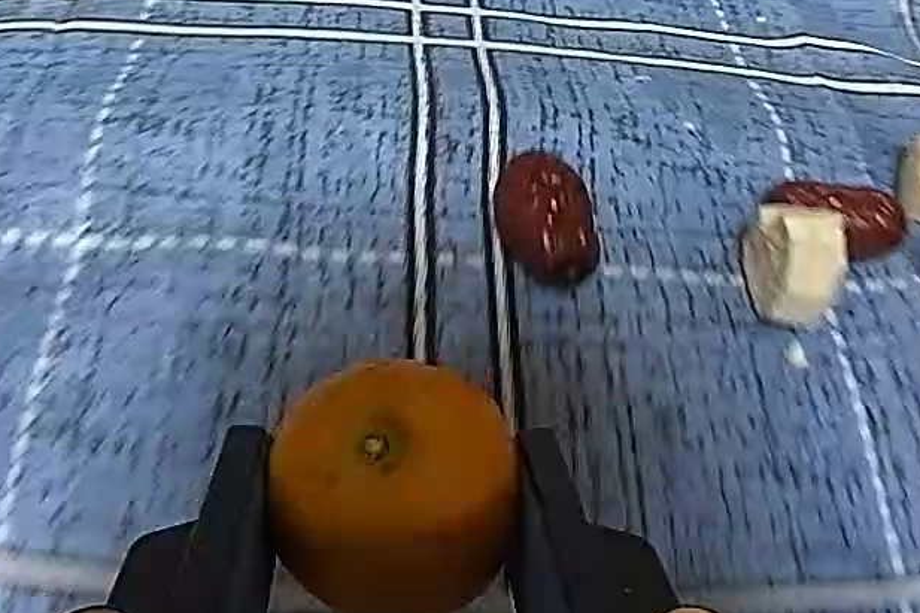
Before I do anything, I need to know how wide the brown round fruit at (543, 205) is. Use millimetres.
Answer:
19 mm
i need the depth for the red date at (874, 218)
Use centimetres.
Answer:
17.3 cm
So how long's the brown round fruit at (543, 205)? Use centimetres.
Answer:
2.7 cm
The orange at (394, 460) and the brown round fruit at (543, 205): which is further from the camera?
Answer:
the brown round fruit
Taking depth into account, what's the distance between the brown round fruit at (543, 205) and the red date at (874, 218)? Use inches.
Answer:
2.9 in
